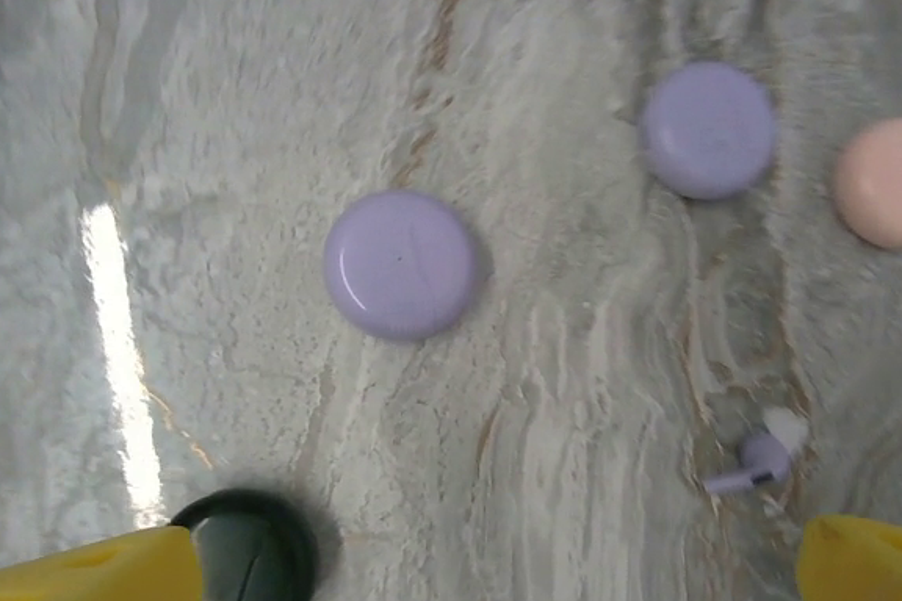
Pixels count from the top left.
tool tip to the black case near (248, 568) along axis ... 6.3 centimeters
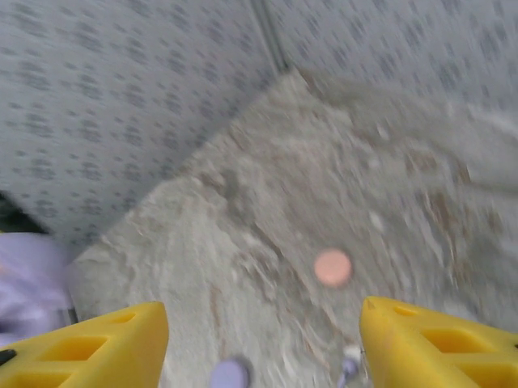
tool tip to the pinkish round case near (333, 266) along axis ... 26.3 centimeters
